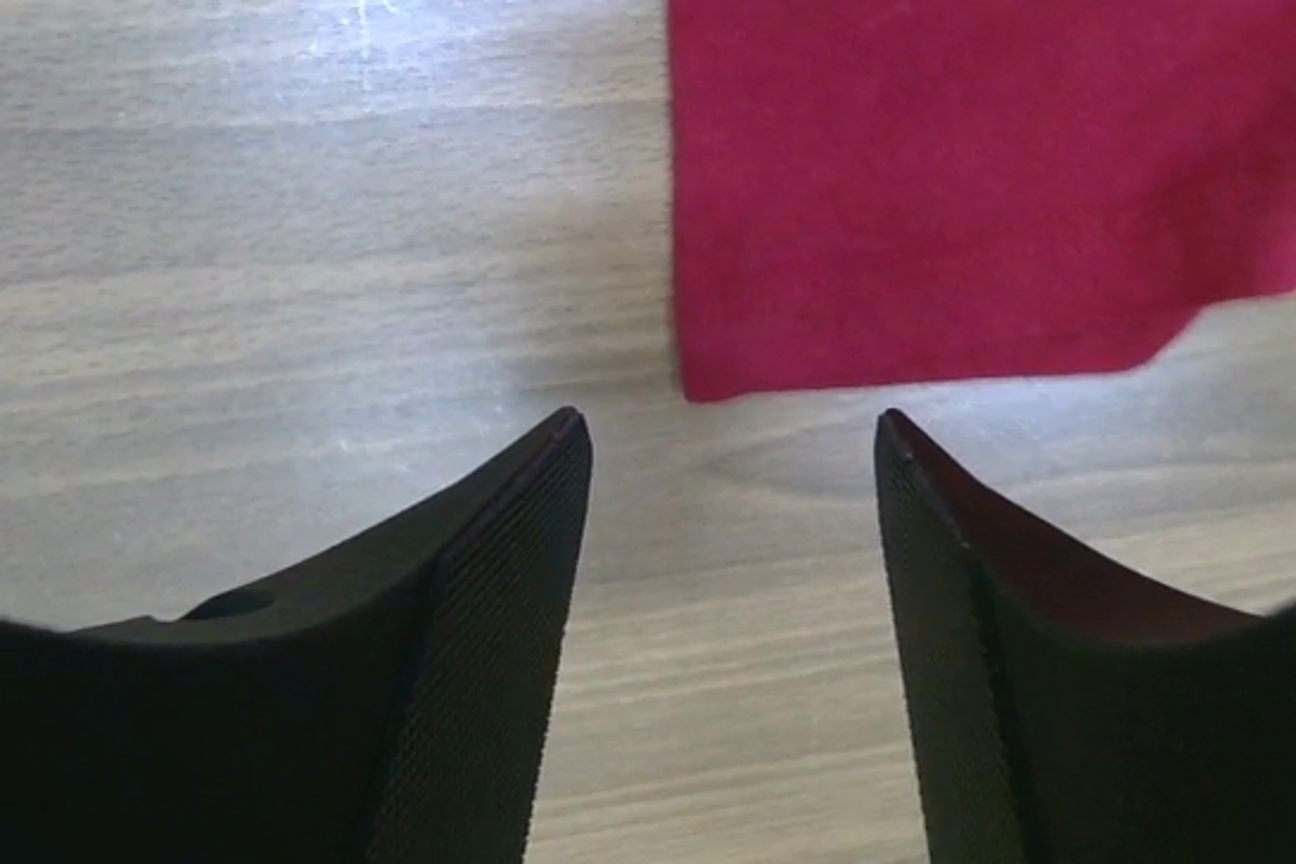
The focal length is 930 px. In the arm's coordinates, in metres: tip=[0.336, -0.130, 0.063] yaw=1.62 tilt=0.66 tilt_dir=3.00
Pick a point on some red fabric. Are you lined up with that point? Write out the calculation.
Red fabric: at (1069, 29)
Going straight down, the gripper lands at: (703, 354)
Error right in the image ~ 0.073 m
Error up in the image ~ 0.065 m
Image right, in the arm's axes = (cos(yaw), sin(yaw)) = (cos(1.62), sin(1.62)) = (-0.049, 0.999)
Image up, in the arm's axes = (-sin(yaw), cos(yaw)) = (-0.999, -0.049)
Move = error right * image right + error up * image up = 0.073 * (-0.049, 0.999) + 0.065 * (-0.999, -0.049) = (-0.069, 0.070) m
New position = tip + move = (0.336, -0.130) + (-0.069, 0.070) = (0.267, -0.060) m
Distance to move = sqrt((-0.069)**2 + 0.070**2) = 0.098 m
Lined up (within 0.02 m)? 0.098 >= 0.02, so no
